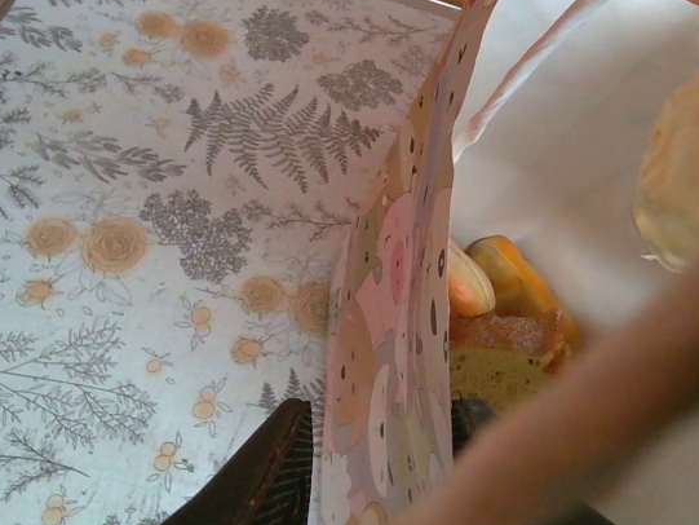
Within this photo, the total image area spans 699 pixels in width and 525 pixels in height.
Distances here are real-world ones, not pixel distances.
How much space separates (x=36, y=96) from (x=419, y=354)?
382 millimetres

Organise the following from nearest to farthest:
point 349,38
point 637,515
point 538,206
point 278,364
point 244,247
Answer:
point 637,515, point 538,206, point 278,364, point 244,247, point 349,38

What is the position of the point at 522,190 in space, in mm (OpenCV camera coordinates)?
(91, -38, 259)

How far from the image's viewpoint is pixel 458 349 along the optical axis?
0.246 metres

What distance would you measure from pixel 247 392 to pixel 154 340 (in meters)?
0.069

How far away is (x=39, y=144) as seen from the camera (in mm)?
367

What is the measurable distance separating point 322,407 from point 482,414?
0.268m

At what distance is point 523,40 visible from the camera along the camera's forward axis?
161mm

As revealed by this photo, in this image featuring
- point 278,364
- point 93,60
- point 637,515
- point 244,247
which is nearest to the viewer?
point 637,515

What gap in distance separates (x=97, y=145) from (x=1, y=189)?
6.8 centimetres

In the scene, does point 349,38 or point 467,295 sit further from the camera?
point 349,38

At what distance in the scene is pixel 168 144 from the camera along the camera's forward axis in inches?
15.15

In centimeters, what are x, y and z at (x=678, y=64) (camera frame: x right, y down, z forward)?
(11.3, -6.8, 16.4)

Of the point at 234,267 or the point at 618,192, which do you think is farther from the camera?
the point at 234,267

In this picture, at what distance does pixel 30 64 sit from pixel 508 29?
38.2cm

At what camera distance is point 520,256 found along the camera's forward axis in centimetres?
29.2

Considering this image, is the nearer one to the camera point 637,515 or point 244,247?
point 637,515

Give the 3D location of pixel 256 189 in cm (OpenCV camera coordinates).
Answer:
(-7.0, -5.5, 38.4)

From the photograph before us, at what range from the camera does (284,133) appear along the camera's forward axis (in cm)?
40.5

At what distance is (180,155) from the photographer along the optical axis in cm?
38.3

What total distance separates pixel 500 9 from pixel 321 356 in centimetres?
25.1

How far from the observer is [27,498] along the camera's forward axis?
0.293 metres

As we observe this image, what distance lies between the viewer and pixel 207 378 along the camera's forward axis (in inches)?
13.05
